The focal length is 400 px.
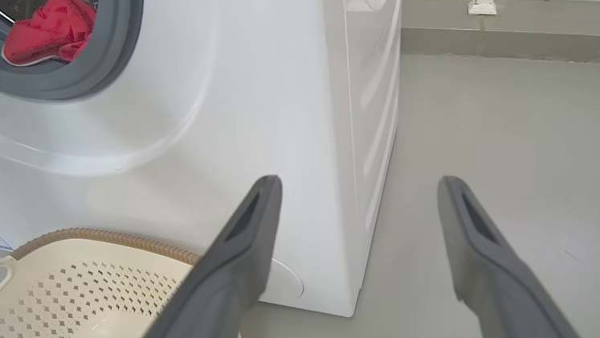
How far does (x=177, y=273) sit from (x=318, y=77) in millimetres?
283

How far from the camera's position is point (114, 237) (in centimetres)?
45.3

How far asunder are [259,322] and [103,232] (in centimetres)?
20.1

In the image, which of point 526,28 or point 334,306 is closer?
point 334,306

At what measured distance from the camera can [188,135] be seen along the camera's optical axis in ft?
1.05

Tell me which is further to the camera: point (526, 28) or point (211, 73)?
point (526, 28)

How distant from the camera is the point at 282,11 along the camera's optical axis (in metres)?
0.22

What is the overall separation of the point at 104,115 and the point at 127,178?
0.205 feet

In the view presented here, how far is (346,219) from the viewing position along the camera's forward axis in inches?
13.70

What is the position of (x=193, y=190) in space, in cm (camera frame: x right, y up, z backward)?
(-9.6, -1.8, -37.0)

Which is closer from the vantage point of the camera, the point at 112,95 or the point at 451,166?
the point at 112,95

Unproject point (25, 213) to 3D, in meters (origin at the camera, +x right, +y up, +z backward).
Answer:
(-0.329, -0.052, -0.510)

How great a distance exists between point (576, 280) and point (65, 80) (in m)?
0.59

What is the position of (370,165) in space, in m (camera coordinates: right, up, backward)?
(0.078, 0.004, -0.435)

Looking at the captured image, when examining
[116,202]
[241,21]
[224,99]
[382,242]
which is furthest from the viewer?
[382,242]

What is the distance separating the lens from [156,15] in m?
0.27

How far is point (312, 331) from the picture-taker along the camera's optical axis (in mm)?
472

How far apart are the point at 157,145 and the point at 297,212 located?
0.14 m

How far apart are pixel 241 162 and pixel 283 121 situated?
0.209 feet

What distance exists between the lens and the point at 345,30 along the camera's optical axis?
258mm

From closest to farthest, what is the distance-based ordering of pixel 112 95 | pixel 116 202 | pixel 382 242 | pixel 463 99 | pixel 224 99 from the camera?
1. pixel 224 99
2. pixel 112 95
3. pixel 116 202
4. pixel 382 242
5. pixel 463 99

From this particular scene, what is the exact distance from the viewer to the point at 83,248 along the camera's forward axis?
472 mm

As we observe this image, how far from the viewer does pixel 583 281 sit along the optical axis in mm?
452
